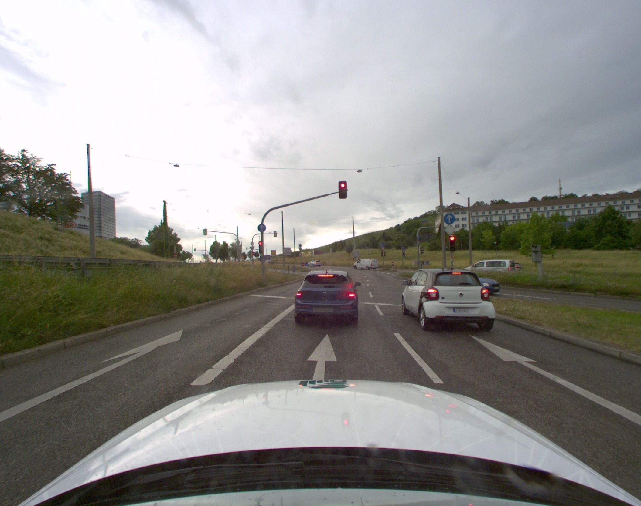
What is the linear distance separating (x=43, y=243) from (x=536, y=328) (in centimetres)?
3608

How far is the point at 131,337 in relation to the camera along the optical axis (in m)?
6.43

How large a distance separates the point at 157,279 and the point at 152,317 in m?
2.85

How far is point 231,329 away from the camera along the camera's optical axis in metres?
7.21

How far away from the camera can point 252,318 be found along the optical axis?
28.4 feet

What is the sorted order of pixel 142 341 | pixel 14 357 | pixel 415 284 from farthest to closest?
pixel 415 284, pixel 142 341, pixel 14 357

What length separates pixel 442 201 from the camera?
1194 inches

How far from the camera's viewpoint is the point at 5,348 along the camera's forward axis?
4.84 metres

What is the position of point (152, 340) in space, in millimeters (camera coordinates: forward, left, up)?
(6095, 3532, -1831)

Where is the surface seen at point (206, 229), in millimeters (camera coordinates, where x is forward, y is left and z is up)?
(44405, 17241, 3389)

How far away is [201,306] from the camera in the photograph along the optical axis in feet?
35.5

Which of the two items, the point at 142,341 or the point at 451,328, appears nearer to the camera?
the point at 142,341

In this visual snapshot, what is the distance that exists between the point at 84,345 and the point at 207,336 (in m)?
2.27

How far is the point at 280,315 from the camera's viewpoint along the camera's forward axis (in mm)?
9084

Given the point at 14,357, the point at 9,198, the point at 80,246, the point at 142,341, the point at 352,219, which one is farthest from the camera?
the point at 352,219

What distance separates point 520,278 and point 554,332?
16.9 m

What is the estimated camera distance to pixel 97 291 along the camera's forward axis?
7.74 metres

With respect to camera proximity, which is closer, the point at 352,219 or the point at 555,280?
the point at 555,280

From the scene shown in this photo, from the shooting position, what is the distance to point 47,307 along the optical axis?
6117mm

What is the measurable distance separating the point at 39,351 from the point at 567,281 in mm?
24025

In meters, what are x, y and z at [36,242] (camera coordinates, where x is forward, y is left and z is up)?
(25.75, 24.92, 0.91)

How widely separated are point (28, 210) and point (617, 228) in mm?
113997

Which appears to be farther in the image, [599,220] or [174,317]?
[599,220]
